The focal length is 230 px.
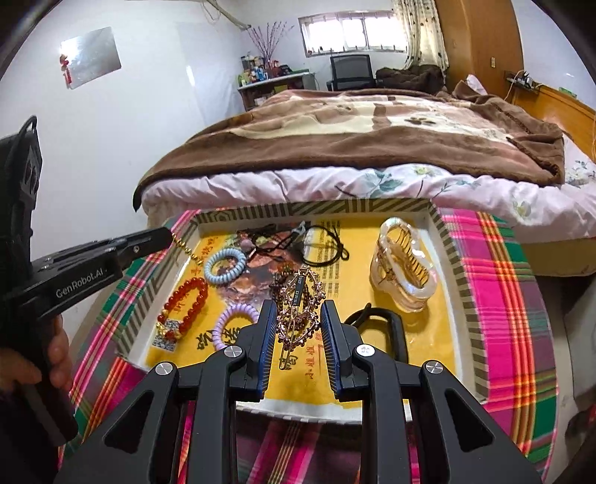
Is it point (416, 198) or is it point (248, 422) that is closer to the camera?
point (248, 422)

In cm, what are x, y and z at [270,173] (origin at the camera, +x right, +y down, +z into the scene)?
(-6.4, -19.0, 54.6)

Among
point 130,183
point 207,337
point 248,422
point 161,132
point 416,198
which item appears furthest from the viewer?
point 161,132

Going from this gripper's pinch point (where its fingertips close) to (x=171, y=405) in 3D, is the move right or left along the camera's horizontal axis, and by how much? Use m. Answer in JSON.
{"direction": "left", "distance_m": 0.040}

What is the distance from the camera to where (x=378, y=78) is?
1680 mm

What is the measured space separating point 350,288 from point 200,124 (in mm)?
1950

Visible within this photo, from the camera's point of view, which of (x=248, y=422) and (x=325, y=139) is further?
(x=325, y=139)

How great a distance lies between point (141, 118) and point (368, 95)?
5.149 feet

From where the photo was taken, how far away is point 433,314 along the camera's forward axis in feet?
0.569

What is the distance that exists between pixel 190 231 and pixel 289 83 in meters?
2.403

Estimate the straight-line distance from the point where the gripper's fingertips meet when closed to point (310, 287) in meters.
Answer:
0.018

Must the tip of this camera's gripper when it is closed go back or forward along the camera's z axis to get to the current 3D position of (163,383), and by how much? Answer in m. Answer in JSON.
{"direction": "back", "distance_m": 0.073}

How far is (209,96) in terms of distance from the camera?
160.9 cm

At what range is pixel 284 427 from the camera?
13.6 cm

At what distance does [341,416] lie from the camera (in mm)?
133

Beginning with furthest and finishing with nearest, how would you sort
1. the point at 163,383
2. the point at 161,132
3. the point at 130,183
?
the point at 161,132, the point at 130,183, the point at 163,383

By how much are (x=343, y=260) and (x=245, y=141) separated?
0.658m

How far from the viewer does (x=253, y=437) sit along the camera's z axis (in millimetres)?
131

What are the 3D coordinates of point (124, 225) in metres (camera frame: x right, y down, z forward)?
(-1.036, -0.151, 1.097)

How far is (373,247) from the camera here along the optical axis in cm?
24.4

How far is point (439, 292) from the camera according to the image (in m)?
0.187

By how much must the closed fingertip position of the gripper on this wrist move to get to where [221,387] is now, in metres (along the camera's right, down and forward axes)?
(-0.024, 0.006, -0.070)

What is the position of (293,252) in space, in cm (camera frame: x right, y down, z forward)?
(-0.3, 0.3, 26.1)

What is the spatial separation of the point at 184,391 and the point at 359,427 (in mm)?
133

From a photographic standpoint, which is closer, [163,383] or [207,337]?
[163,383]

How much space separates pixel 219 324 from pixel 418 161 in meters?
0.534

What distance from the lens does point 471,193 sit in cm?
36.4
